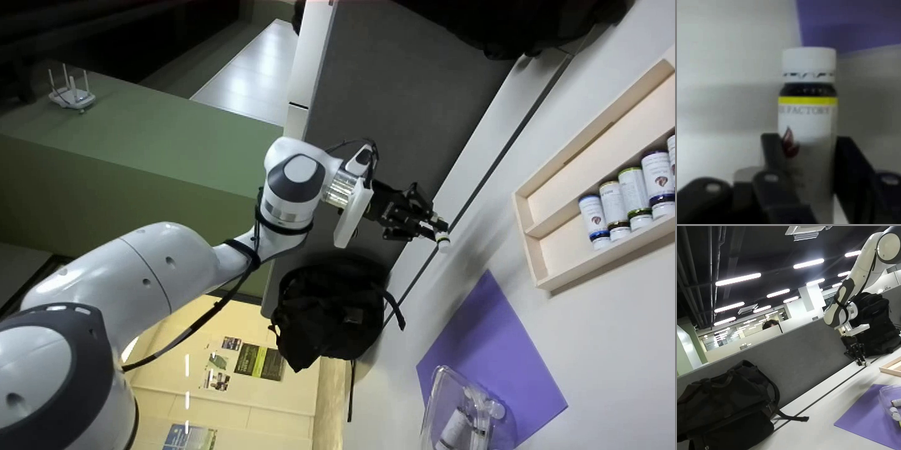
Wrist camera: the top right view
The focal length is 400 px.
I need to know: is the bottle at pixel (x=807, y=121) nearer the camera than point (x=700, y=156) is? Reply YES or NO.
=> YES
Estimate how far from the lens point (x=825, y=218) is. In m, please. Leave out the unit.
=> 0.17
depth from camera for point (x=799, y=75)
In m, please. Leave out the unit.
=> 0.17
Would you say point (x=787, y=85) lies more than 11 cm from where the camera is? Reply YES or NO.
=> YES
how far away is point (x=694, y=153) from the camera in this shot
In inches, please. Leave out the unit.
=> 10
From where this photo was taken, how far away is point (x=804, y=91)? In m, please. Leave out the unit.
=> 0.17
